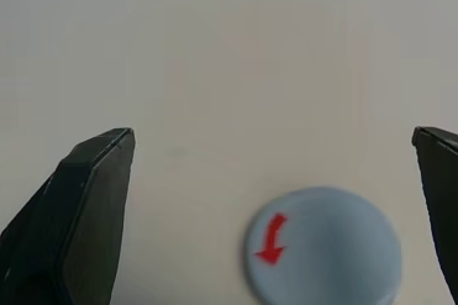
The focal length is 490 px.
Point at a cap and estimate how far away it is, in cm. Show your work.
Position in the image: (324, 257)
Endpoints: (242, 258), (401, 262)
Span in pixels = sqrt((401 - 242)^2 + (262 - 258)^2) = 159 px
Actual span ≈ 4.9 cm
Depth = focal length * actual span / span in pixels = 490 * 4.9 / 159 = 15.1 cm
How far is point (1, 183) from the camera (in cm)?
18.8
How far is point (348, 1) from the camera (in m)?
0.244
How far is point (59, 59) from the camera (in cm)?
23.5
